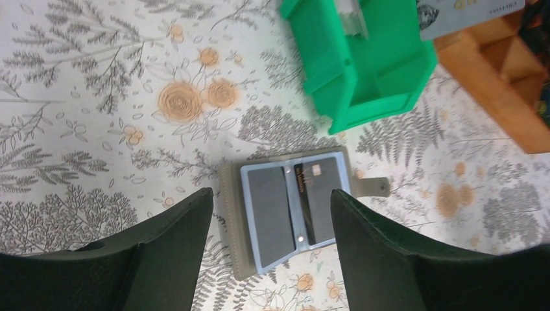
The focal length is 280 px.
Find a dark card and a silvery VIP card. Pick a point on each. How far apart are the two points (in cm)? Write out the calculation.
Dark card: at (318, 176), depth ≈ 29.9 cm
Silvery VIP card: at (445, 15), depth ≈ 25.0 cm
Difference across the image ≈ 18.4 cm
Depth difference = 29.9 - 25.0 = 4.9 cm
Distance = √(difference across the image² + depth difference²) = √(18.4² + 4.9²) = 19.0 cm
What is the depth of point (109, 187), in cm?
23.4
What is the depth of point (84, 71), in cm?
23.6
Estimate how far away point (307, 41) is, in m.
0.297
